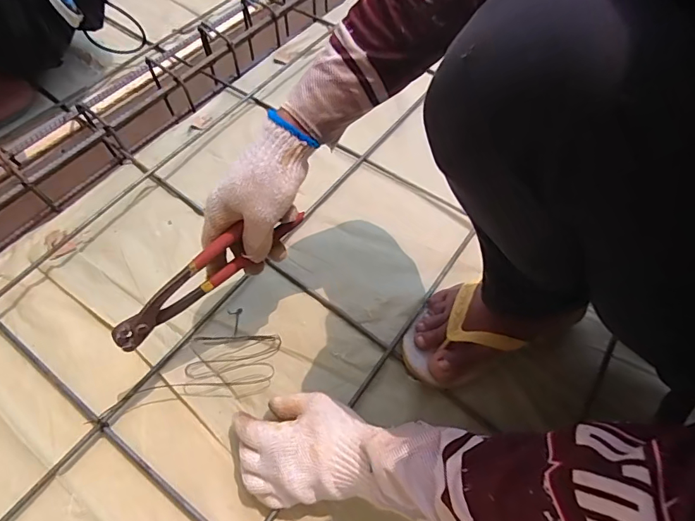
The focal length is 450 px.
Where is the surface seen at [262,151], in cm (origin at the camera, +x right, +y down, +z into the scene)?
(-7.7, -9.8, 40.2)

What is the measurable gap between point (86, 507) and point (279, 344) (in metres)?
0.25

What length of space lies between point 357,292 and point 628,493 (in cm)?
38.2

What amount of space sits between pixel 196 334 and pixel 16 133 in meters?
0.51

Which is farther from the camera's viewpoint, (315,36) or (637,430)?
(315,36)

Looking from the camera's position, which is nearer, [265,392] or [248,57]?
[265,392]

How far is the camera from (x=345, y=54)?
39.7 cm

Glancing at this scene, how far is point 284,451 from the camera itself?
40.1 cm

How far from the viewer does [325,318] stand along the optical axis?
1.880 feet

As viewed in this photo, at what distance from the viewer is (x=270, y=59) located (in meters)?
0.92

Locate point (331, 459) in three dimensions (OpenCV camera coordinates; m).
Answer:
(-0.015, 0.178, 0.405)

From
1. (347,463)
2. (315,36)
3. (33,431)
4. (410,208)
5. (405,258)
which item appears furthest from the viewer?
(315,36)

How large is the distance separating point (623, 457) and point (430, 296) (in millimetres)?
330

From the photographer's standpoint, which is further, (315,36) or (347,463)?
(315,36)

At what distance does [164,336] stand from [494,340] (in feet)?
1.27

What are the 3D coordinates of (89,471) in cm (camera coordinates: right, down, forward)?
(-26.2, 21.6, 43.8)

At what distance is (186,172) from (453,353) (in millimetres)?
484

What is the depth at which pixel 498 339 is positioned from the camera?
539 mm

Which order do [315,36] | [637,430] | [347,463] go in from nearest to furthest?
[637,430] < [347,463] < [315,36]

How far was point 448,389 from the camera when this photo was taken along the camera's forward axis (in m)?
0.54

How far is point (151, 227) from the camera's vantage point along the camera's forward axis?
25.31 inches

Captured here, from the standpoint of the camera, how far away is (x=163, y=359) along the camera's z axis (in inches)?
20.19

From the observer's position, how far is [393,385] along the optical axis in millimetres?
535
